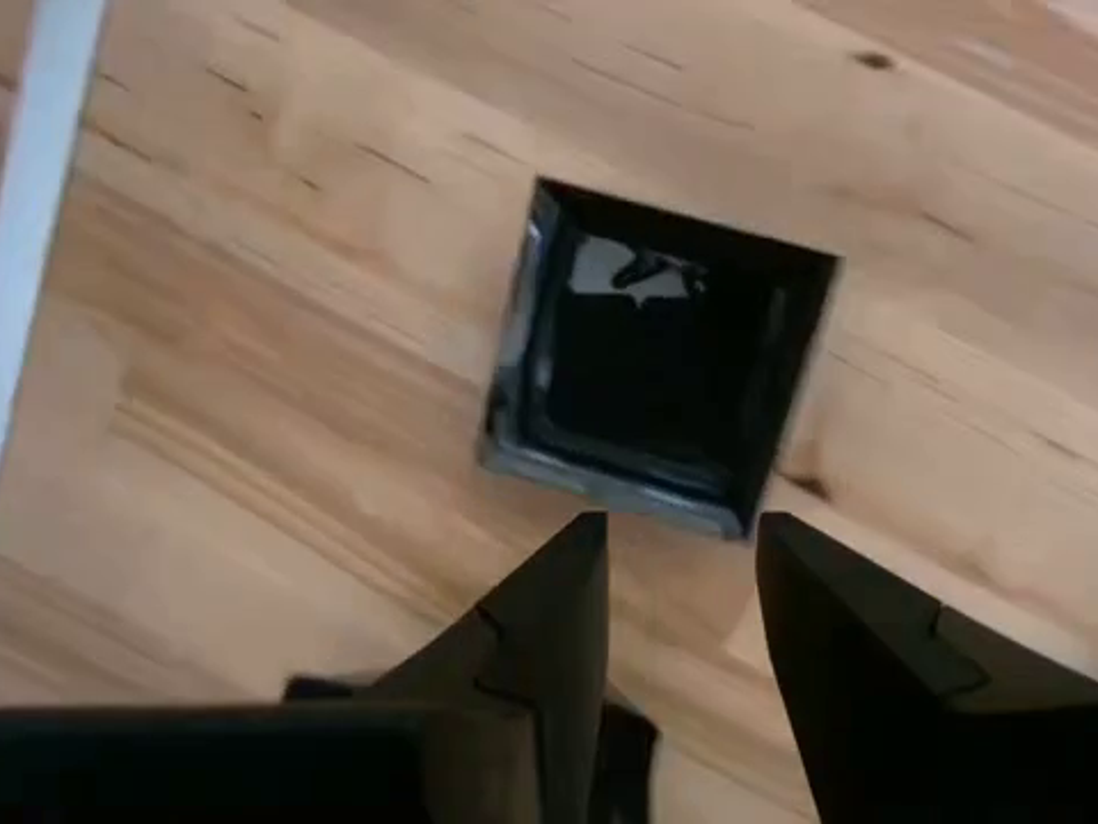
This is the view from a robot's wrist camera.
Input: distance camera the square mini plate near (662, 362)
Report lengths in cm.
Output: That's 16.5 centimeters.
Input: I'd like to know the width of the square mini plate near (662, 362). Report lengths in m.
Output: My estimate is 0.067 meters.
